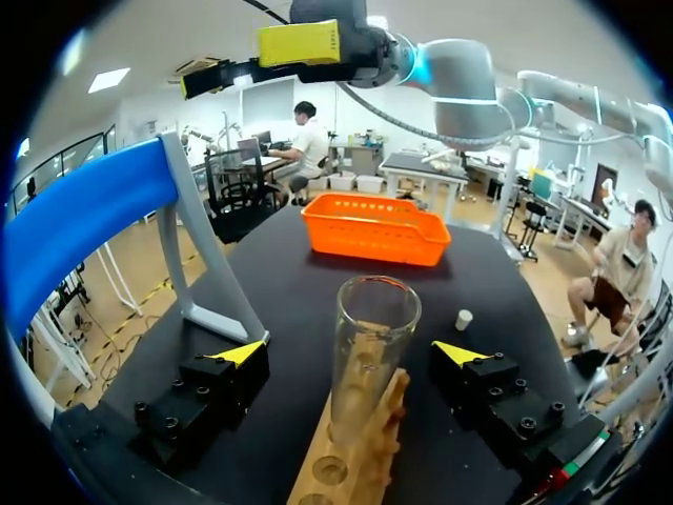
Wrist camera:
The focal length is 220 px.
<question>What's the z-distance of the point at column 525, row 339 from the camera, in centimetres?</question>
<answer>approximately 26.5 cm</answer>
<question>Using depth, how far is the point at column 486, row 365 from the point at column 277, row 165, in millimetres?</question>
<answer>approximately 2308 mm</answer>
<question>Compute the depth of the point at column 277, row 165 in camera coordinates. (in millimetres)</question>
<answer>approximately 2002 mm</answer>
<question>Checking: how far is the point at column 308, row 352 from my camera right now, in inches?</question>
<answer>approximately 10.5 in</answer>
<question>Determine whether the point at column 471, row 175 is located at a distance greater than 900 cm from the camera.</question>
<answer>no</answer>
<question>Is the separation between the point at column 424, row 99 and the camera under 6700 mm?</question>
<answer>yes</answer>
